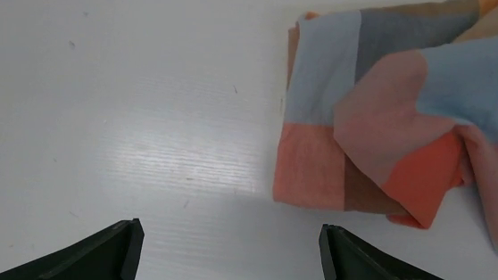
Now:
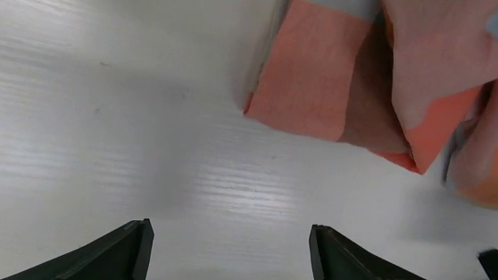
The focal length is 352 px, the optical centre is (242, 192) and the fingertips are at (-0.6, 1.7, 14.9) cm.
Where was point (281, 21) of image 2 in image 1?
[282, 138]
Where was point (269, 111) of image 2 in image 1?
[287, 194]
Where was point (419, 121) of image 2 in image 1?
[388, 180]
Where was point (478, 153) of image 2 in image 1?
[496, 212]
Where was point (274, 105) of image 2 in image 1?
[289, 189]
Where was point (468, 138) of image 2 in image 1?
[483, 201]
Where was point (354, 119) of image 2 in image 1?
[352, 191]
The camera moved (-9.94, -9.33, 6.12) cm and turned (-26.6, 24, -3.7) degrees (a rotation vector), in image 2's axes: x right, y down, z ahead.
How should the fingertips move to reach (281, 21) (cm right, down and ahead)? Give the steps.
Match in image 1: (282, 138)
Lens distortion: small
Without the rotation = (282, 138) rotated by (26.6, -24, 3.7) degrees = (131, -69)
Disparity in x = 131 - 281 = -150 px
Pixels from centre = 131 - 242 = -111 px
Depth = (focal length * move right - pixels from centre * move ahead) / disparity = (352 * (-9.94) - (-111) * 6.12) / (-150) = (-3498.88 - (-679.32)) / (-150) = -2819.56 / (-150) = 18.8 cm
Right of the camera = (x - centre x) * depth / focal length = (281 - 242) * 18.8 / 352 = 2.1 cm
Down from the camera = (y - centre y) * depth / focal length = (21 - 192) * 18.8 / 352 = -9.1 cm
Offset = (right, down, depth) - fingertips = (2.1, -9.1, 18.8) - (-0.6, 1.7, 14.9) = (2.7, -10.8, 3.9) cm
Would the fingertips close on that exact spot? no
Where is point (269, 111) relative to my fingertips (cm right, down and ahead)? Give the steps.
Match in image 1: (287, 194)
Lens distortion: small
Without the rotation = (287, 194) rotated by (26.6, -24, 3.7) degrees = (136, 10)
Disparity in x = 136 - 269 = -133 px
Pixels from centre = 136 - 242 = -106 px
Depth = (focal length * move right - pixels from centre * move ahead) / disparity = (352 * (-9.94) - (-106) * 6.12) / (-133) = (-3498.88 - (-648.72)) / (-133) = -2850.16 / (-133) = 21.4 cm
Right of the camera = (x - centre x) * depth / focal length = (269 - 242) * 21.4 / 352 = 1.6 cm
Down from the camera = (y - centre y) * depth / focal length = (111 - 192) * 21.4 / 352 = -4.9 cm
Offset = (right, down, depth) - fingertips = (1.6, -4.9, 21.4) - (-0.6, 1.7, 14.9) = (2.2, -6.6, 6.5) cm
Would the fingertips close on that exact spot? no
